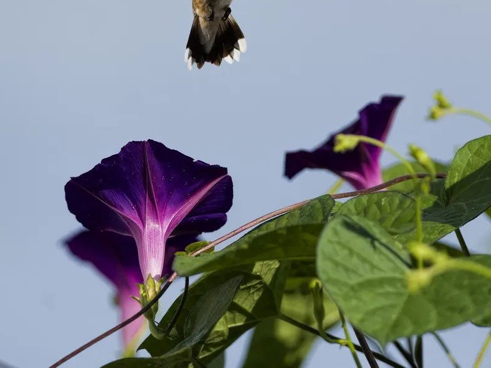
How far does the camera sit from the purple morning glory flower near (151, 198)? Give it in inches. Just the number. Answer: 21.8
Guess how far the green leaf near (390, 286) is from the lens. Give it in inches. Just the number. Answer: 16.4
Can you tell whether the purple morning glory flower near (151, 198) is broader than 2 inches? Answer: yes
